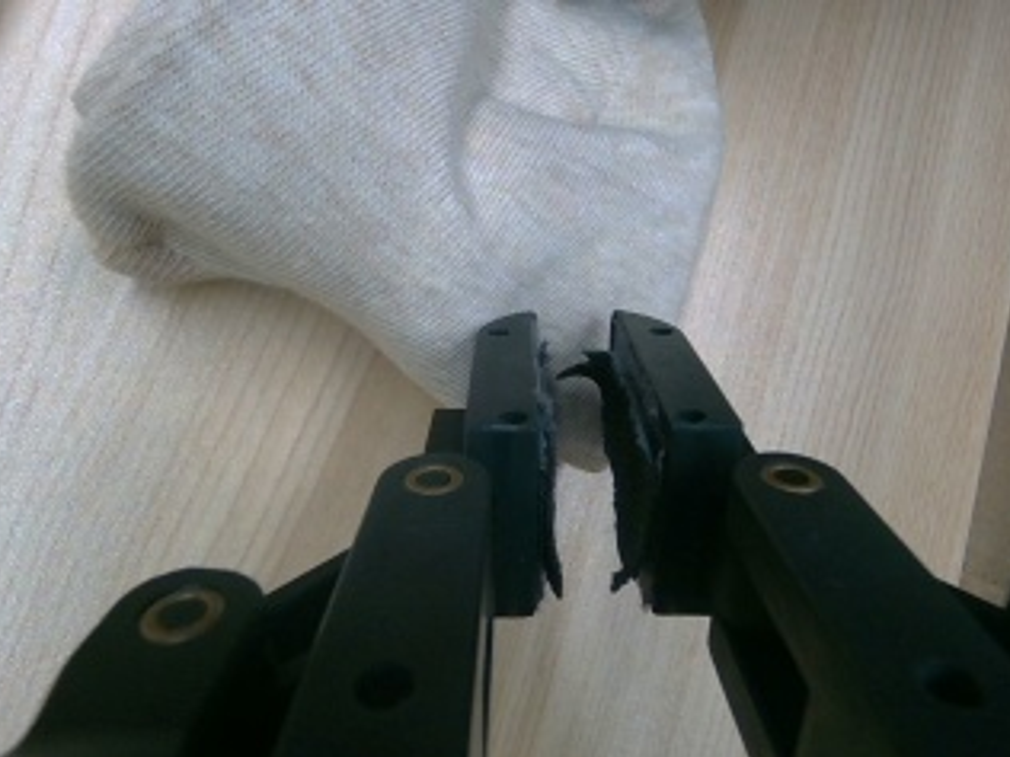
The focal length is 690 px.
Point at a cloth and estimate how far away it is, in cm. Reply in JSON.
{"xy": [433, 161], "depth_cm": 8.5}
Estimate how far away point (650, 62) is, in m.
0.11
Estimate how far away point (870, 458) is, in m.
0.14
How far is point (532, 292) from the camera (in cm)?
9.4
